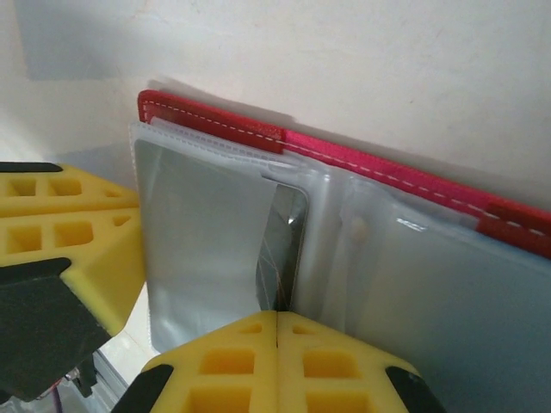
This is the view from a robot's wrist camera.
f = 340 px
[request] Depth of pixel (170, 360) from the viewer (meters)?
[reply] About 0.064 m
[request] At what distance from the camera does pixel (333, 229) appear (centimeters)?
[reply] About 7.5 cm
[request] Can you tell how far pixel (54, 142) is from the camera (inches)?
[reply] About 6.9 in
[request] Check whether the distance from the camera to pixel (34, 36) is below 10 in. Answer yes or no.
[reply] Yes
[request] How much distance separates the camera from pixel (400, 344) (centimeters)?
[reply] About 7.4 cm
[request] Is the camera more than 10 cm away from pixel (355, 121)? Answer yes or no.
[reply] No
